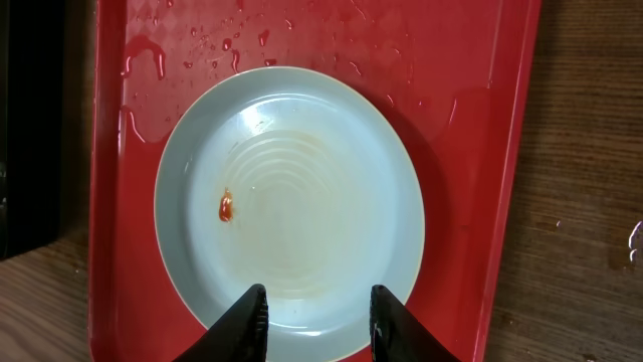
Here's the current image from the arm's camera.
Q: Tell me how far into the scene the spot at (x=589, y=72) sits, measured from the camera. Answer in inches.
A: 6.3 inches.
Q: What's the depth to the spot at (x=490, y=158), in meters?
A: 0.174 meters.
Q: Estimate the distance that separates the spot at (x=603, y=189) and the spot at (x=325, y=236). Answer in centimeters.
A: 14.8 centimeters.
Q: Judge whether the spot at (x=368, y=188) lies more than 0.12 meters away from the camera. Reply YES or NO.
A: YES.
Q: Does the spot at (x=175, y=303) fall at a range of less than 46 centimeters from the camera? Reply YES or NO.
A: YES.
